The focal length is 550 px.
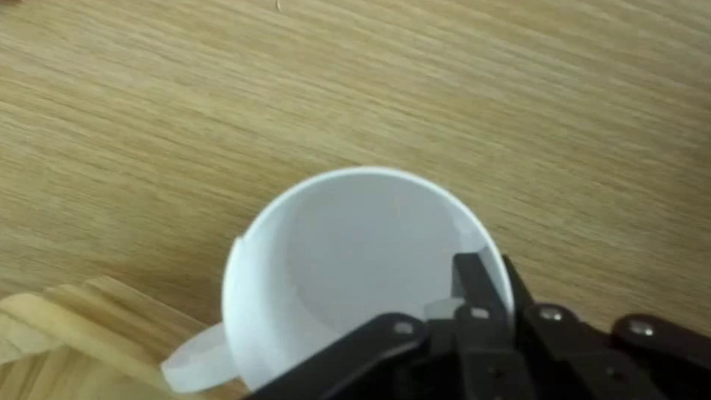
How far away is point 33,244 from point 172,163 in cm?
6.3

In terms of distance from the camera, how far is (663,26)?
0.676ft

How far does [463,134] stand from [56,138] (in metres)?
0.16

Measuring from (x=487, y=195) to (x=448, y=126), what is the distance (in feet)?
0.10

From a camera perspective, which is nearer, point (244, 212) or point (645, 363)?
point (645, 363)

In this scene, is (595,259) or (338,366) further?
(595,259)

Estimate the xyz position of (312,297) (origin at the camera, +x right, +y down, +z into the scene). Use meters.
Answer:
(-0.016, 0.036, 0.202)

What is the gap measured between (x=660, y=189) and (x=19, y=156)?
0.815 ft

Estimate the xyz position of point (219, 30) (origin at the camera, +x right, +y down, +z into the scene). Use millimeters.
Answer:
(-52, -65, 217)

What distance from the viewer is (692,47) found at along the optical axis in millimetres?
205

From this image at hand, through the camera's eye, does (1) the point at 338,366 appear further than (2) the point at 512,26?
No

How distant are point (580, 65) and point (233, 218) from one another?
0.479ft

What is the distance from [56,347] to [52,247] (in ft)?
0.13

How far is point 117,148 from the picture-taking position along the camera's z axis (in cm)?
21.9

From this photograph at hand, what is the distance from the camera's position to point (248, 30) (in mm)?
217

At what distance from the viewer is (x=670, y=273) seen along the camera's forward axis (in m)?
0.20

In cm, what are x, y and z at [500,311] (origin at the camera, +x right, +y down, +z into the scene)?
(3.5, 2.7, 12.8)

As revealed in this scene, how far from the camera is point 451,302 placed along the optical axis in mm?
141

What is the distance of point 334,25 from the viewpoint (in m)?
0.21

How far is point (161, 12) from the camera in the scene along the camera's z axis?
0.22 meters

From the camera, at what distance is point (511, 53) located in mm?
209
